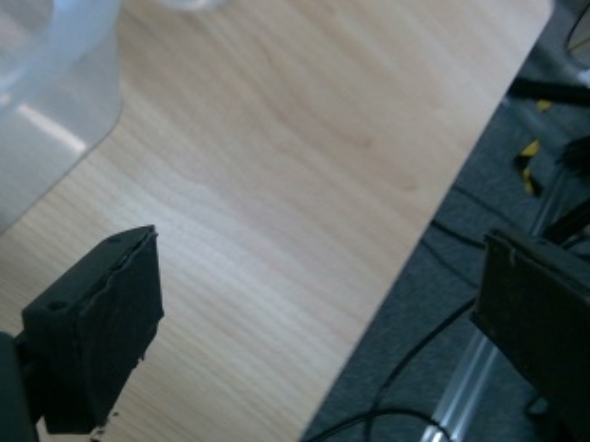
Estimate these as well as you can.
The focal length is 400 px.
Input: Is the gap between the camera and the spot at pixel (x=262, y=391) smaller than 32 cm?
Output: Yes
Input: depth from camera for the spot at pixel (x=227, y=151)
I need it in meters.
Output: 0.227 m
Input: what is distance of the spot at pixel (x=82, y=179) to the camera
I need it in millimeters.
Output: 200 mm
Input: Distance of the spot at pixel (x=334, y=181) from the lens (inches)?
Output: 9.7 in
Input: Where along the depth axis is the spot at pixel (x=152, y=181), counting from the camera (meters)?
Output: 0.211 m
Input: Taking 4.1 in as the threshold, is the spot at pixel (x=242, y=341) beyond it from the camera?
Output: Yes
